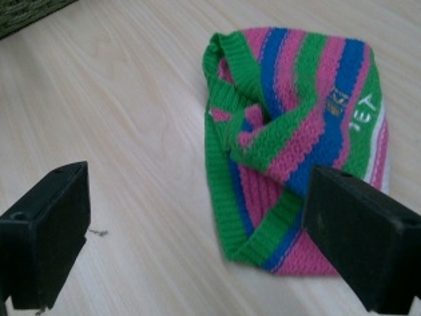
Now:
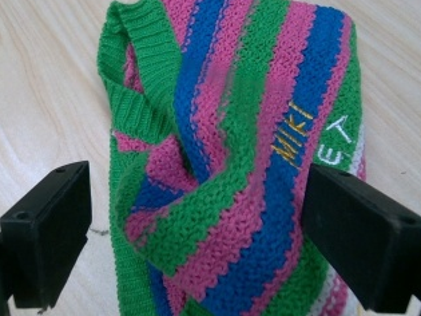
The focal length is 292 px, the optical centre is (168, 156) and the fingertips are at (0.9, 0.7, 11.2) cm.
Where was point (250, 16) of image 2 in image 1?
[302, 44]
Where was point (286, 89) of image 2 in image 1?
[330, 81]
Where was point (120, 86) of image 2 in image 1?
[219, 80]
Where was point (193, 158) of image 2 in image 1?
[273, 112]
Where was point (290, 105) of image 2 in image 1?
[333, 89]
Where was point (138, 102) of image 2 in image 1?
[230, 90]
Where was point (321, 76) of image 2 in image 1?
[352, 74]
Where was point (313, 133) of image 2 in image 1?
[350, 104]
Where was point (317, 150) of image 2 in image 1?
[353, 113]
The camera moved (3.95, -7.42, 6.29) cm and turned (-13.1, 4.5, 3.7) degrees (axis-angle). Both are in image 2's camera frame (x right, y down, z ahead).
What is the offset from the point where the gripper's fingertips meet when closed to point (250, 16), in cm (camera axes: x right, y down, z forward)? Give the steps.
Match in image 1: (302, 44)
Lens distortion: small
With the camera's turn undone = (302, 44) rotated by (13.1, -4.5, -3.7) degrees = (280, -45)
Shift in y = -45 - 16 = -61 px
Pixels from centre = -45 - 156 = -201 px
Depth = (focal length * move down - pixels from centre * move ahead) / shift = (292 * (-7.42) - (-201) * 6.29) / (-61) = (-2166.64 - (-1264.29)) / (-61) = -902.35 / (-61) = 14.8 cm
Right of the camera = (x - centre x) * depth / focal length = (250 - 168) * 14.8 / 292 = 4.2 cm
Down from the camera = (y - centre y) * depth / focal length = (16 - 156) * 14.8 / 292 = -7.1 cm
Offset = (right, down, depth) - fingertips = (4.2, -7.1, 14.8) - (0.9, 0.7, 11.2) = (3.3, -7.8, 3.6) cm
Between the fingers? no
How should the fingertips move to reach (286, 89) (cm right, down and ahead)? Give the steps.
Match in image 1: (330, 81)
Lens distortion: small
With the camera's turn undone = (330, 81) rotated by (13.1, -4.5, -3.7) degrees = (307, -2)
Shift in y = -2 - 89 = -91 px
Pixels from centre = -2 - 156 = -158 px
Depth = (focal length * move down - pixels from centre * move ahead) / shift = (292 * (-7.42) - (-158) * 6.29) / (-91) = (-2166.64 - (-993.82)) / (-91) = -1172.82 / (-91) = 12.9 cm
Right of the camera = (x - centre x) * depth / focal length = (286 - 168) * 12.9 / 292 = 5.2 cm
Down from the camera = (y - centre y) * depth / focal length = (89 - 156) * 12.9 / 292 = -3.0 cm
Offset = (right, down, depth) - fingertips = (5.2, -3.0, 12.9) - (0.9, 0.7, 11.2) = (4.3, -3.7, 1.7) cm
Between the fingers? no
